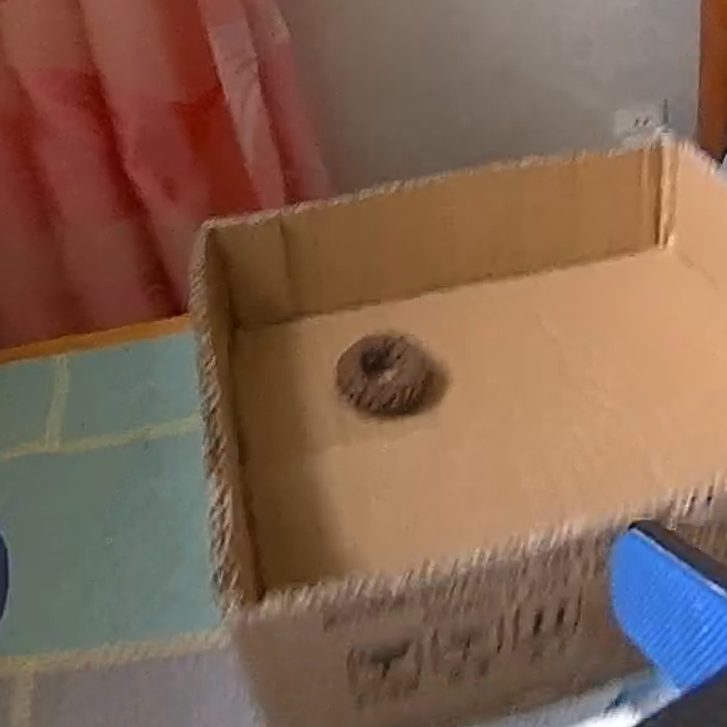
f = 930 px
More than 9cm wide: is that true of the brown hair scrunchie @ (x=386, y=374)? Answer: No.
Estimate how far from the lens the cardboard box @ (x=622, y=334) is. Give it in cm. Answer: 42.3cm.
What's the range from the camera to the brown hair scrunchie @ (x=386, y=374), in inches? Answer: 15.5in.
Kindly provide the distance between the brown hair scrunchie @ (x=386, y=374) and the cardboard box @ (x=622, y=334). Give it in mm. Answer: 119mm.
